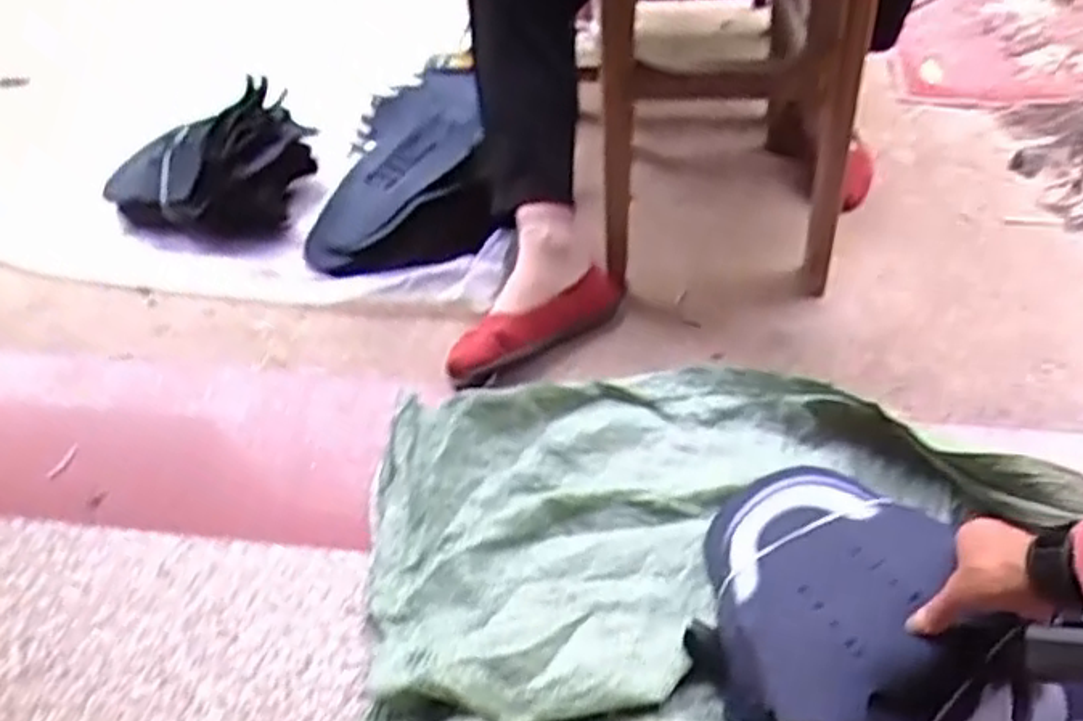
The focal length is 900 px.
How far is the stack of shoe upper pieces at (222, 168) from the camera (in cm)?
116.8
